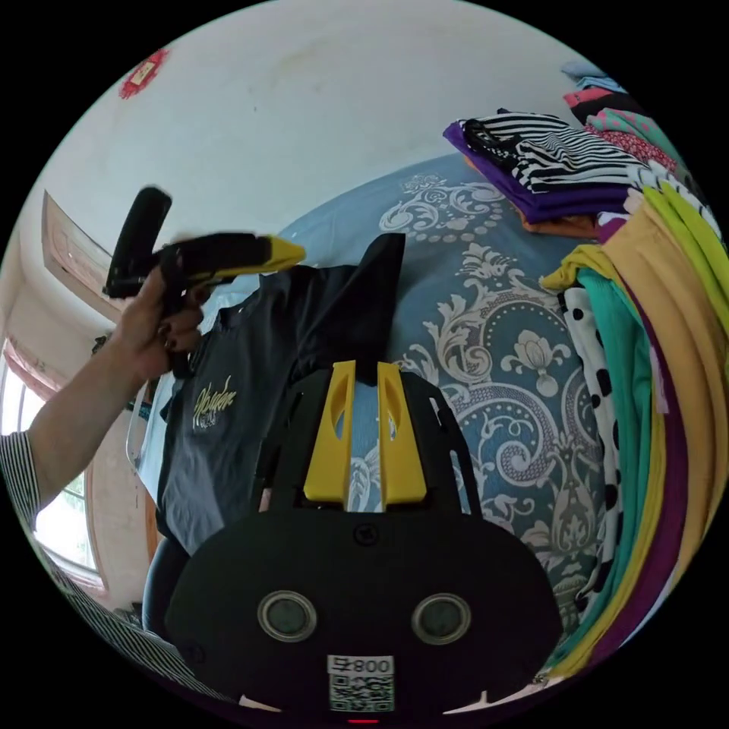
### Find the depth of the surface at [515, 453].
14.5 centimeters

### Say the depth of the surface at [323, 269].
39.5 centimeters

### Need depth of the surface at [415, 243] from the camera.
31.1 centimeters

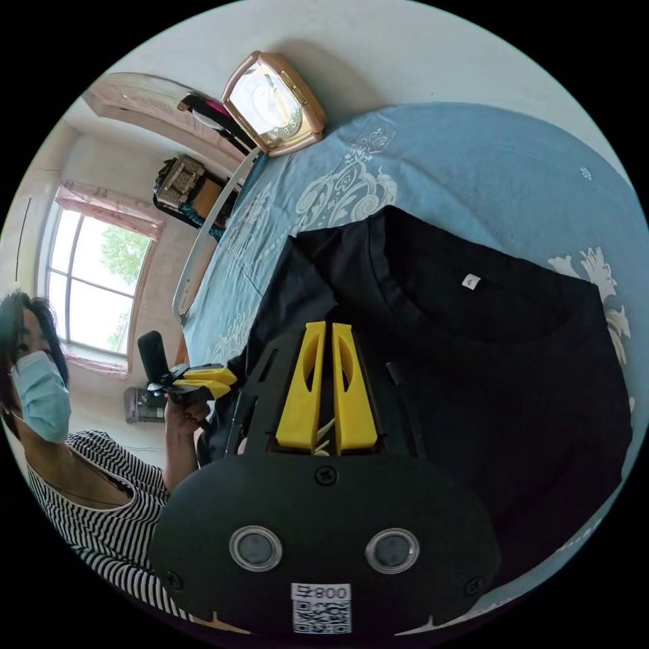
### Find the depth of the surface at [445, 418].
16.3 centimeters

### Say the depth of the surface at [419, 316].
20.2 centimeters

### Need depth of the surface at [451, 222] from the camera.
19.0 centimeters

